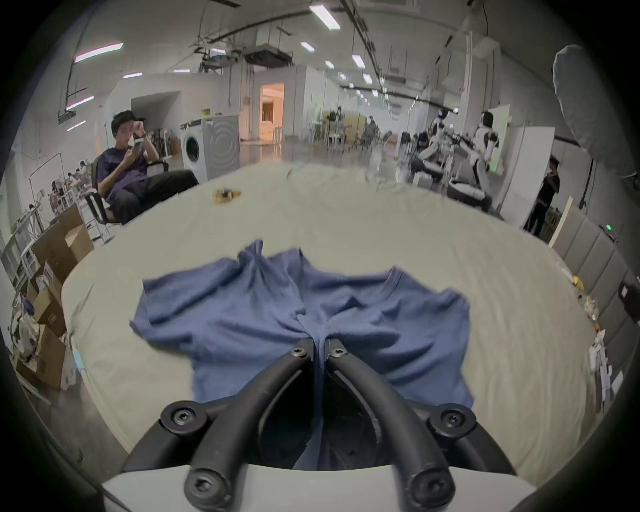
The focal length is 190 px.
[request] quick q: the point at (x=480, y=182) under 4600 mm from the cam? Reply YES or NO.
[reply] YES
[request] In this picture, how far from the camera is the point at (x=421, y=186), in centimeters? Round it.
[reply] 281
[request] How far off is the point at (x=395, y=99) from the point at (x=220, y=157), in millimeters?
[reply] 6191
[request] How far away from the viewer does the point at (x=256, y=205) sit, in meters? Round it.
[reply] 0.49
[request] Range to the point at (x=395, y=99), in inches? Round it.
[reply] 182
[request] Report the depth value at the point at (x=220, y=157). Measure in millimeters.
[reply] 1914
